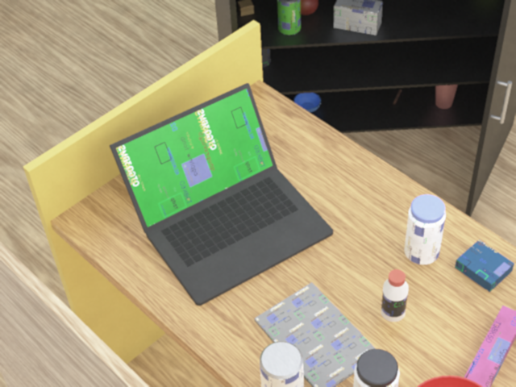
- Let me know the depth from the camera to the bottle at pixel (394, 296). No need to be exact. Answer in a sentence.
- The depth is 1.7 meters.
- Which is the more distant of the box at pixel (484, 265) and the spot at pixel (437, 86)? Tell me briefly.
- The spot at pixel (437, 86).
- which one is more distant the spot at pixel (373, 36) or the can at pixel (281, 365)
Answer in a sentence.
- The more distant is the spot at pixel (373, 36).
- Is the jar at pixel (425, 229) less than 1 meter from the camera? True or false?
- False
